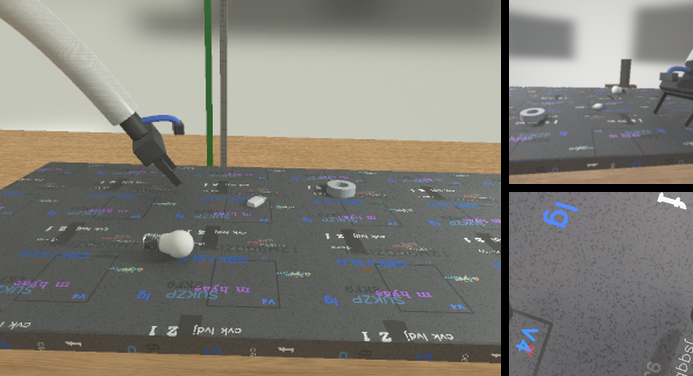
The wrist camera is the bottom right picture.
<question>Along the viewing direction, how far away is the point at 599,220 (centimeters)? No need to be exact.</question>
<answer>In this image, the depth of the point at 599,220 is roughly 12 centimeters.</answer>
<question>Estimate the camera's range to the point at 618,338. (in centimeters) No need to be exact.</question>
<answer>The distance between the lens and the point at 618,338 is 11 centimeters.</answer>
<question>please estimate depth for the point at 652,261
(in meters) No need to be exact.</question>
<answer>The camera is separated from the point at 652,261 by 0.11 meters.</answer>
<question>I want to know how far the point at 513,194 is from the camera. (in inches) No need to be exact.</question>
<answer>The point at 513,194 lies at roughly 5 inches from the camera.</answer>
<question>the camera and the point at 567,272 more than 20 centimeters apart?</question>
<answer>No.</answer>
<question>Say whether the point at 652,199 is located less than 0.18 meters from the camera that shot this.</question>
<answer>Yes.</answer>
